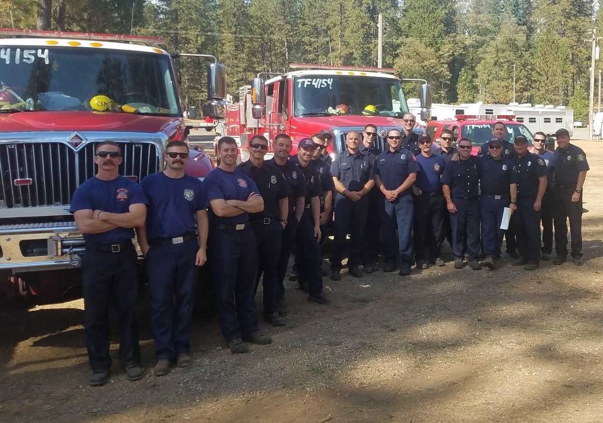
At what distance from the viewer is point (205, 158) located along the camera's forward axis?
564 centimetres

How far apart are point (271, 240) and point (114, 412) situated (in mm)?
2086

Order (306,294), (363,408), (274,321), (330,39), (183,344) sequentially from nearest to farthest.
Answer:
(363,408) → (183,344) → (274,321) → (306,294) → (330,39)

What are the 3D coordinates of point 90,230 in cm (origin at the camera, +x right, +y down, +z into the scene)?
(-153, 14, 413)

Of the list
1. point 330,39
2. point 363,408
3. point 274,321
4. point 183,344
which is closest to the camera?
point 363,408

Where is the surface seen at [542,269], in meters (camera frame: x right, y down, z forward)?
(3.21, 0.77, 7.57)

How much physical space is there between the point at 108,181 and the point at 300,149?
243cm

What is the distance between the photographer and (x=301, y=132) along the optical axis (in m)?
8.84

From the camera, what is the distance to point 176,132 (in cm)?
560

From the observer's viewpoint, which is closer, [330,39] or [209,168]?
[209,168]

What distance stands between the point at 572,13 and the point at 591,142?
1571 inches

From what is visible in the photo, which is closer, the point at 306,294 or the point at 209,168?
the point at 209,168

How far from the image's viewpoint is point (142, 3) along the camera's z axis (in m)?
23.1

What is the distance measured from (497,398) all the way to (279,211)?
2.56 meters

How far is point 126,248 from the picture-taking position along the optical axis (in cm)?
431

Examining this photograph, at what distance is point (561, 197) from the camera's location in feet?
25.4

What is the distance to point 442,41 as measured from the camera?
2744 inches

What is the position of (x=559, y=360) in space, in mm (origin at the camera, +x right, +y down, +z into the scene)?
(2080, 1200, 4582)

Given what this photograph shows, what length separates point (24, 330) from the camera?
564 centimetres

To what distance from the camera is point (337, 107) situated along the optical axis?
9.22 meters

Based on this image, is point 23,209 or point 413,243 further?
point 413,243

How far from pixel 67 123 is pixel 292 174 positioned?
2.20 m

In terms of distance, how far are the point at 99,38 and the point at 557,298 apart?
5.87 m
